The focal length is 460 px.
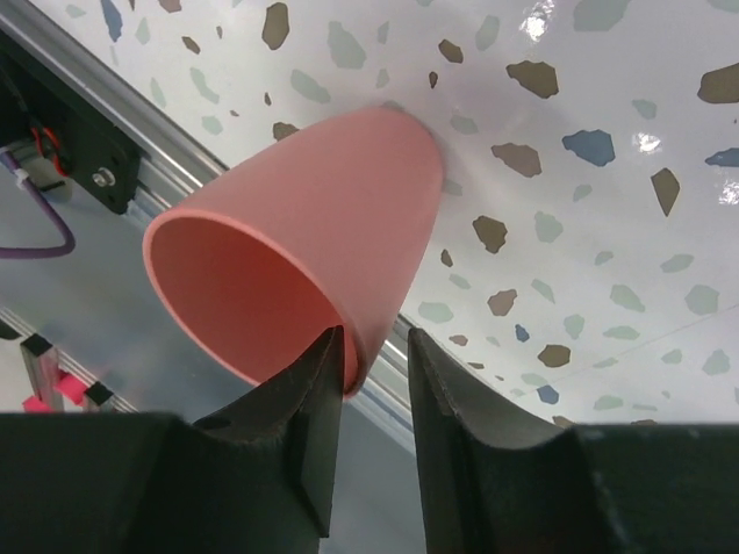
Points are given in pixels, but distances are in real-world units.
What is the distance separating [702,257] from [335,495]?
0.43 meters

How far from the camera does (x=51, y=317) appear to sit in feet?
1.92

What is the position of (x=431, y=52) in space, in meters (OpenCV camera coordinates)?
(0.023, -0.084, 0.170)

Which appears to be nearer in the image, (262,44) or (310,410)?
(310,410)

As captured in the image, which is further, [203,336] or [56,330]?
[56,330]

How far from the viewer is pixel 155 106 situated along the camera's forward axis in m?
0.26

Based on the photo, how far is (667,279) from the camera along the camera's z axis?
0.18m

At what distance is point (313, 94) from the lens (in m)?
0.21

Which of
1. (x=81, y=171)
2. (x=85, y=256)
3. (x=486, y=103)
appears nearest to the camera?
(x=486, y=103)

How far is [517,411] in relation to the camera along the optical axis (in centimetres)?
8.0

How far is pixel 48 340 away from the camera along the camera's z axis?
0.66m

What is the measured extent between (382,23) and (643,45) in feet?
0.29

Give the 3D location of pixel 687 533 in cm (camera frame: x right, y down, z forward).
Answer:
(2.1, 1.7, 2.9)

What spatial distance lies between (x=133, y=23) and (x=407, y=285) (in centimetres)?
19.9

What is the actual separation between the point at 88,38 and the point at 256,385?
0.724ft

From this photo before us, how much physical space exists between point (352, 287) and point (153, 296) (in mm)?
341

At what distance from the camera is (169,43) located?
0.23 metres

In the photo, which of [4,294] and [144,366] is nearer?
[144,366]

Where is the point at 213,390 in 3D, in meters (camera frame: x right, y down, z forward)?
(-0.163, 0.119, 0.476)

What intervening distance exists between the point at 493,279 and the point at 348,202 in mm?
116

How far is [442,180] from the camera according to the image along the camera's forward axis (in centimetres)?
19.8

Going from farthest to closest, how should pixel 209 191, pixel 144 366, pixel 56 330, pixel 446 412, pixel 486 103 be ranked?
pixel 56 330 > pixel 144 366 > pixel 486 103 > pixel 209 191 > pixel 446 412

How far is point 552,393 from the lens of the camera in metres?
0.25
